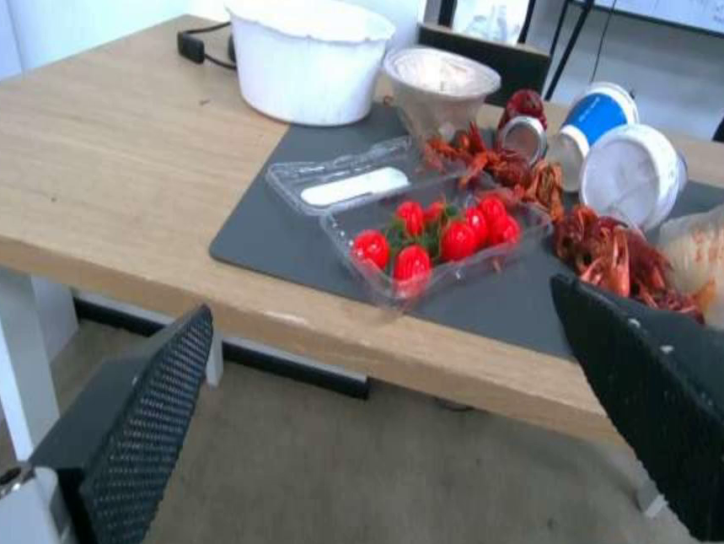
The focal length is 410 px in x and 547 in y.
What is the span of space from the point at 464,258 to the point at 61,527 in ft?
0.992

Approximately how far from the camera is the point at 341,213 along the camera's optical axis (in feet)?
1.207

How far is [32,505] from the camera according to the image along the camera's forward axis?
6.2cm

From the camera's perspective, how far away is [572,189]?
0.477 meters

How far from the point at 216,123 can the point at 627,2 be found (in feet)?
8.125

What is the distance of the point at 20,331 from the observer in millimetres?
429

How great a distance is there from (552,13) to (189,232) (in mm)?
2676

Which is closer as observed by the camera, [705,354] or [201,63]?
[705,354]

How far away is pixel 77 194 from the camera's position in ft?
1.080

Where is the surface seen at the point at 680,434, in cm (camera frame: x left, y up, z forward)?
(-5.9, -2.2, 7.7)

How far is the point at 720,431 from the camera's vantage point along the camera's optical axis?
0.229 ft

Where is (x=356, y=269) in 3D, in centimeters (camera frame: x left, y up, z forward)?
(0.4, 0.1, 29.4)

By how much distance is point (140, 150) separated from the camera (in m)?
0.402

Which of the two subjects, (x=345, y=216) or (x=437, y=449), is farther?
(x=437, y=449)

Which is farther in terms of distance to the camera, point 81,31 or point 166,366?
point 81,31

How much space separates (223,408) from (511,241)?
0.920m

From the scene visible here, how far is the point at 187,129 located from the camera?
45.1cm
